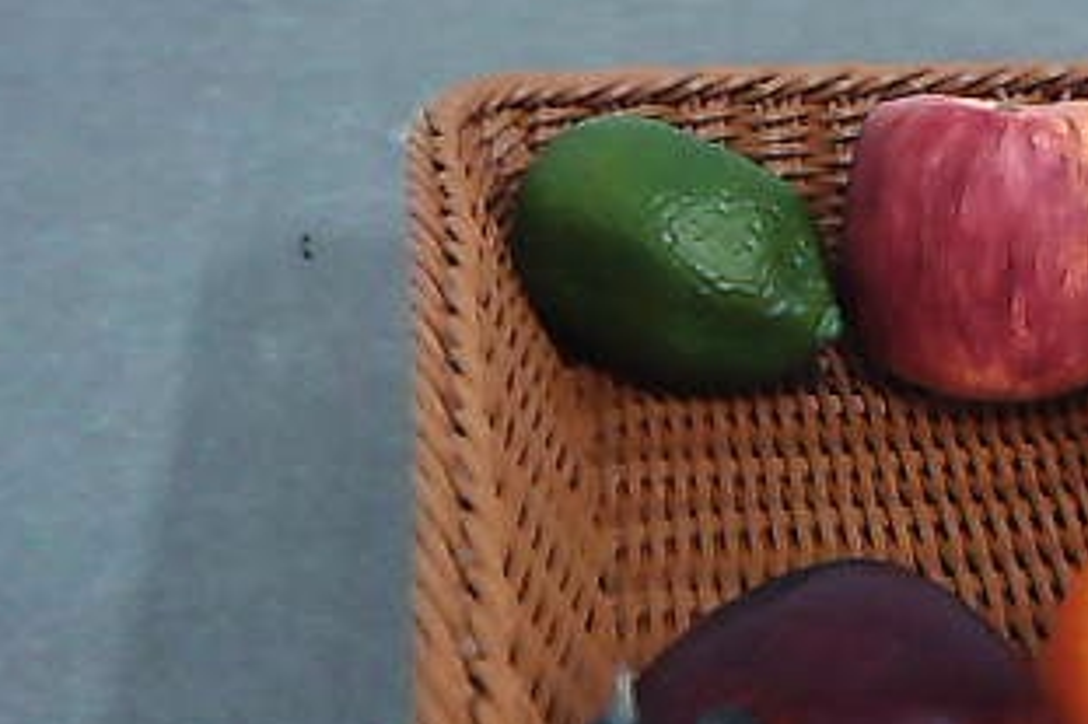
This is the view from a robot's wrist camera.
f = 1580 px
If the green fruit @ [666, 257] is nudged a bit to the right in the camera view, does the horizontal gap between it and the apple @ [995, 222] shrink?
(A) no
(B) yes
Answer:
(B)
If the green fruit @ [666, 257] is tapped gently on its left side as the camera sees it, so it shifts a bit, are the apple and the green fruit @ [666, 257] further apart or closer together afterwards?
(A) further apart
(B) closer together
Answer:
(B)
